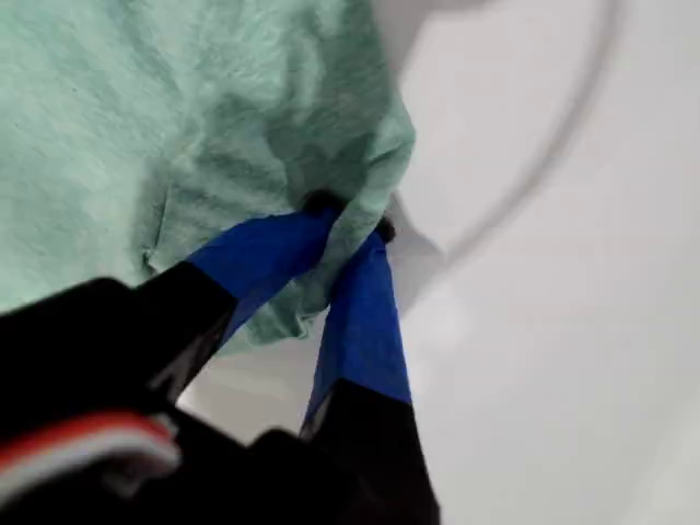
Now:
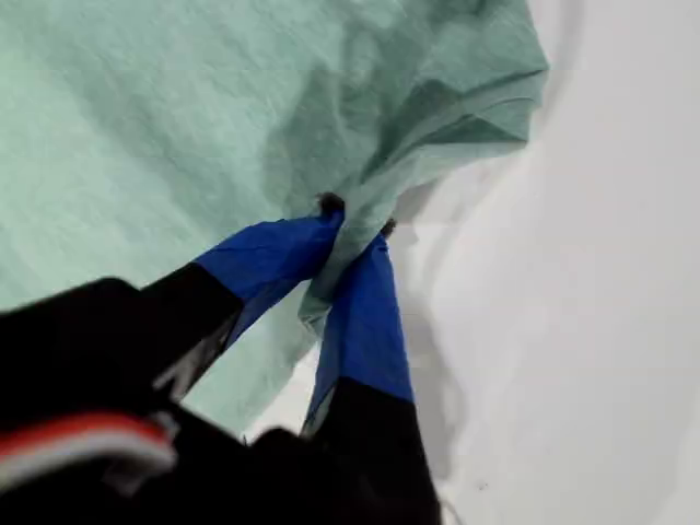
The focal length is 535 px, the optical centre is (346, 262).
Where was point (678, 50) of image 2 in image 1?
out of view
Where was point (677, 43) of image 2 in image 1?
out of view
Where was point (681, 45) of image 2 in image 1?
out of view
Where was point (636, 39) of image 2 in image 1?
out of view
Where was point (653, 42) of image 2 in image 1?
out of view
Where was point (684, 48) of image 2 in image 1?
out of view
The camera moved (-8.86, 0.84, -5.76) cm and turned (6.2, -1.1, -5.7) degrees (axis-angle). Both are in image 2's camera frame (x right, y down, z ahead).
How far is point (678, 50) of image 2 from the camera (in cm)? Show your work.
Same point in image 1: out of view, so can't triangulate
Estimated depth ≈ 19.2 cm
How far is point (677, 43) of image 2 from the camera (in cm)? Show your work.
Same point in image 1: out of view, so can't triangulate
Estimated depth ≈ 19.1 cm
